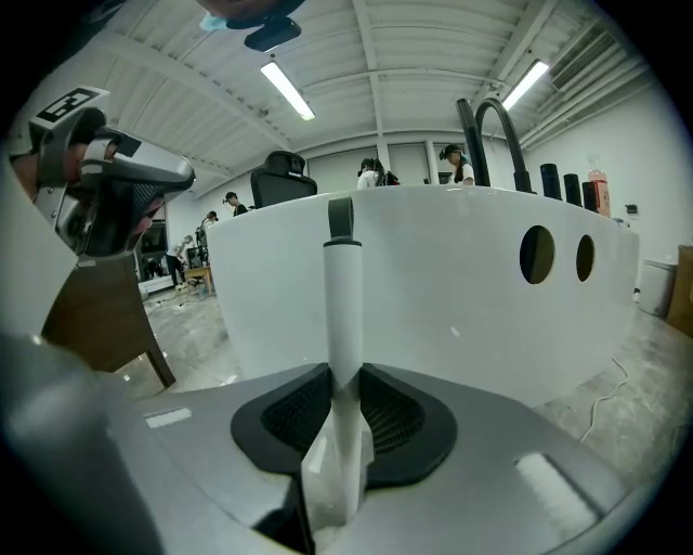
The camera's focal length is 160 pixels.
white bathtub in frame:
yes
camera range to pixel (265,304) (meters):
0.29
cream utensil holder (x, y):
no cream utensil holder visible
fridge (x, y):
not visible
